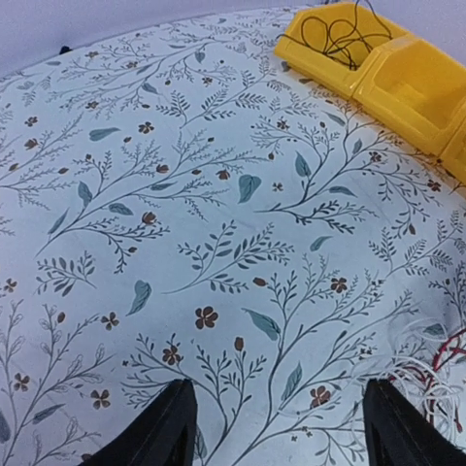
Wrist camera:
I want to know the distance between the gripper fingertips and the yellow bin at x=309, y=23. Reply in plain English.
Answer: Roughly 0.430 m.
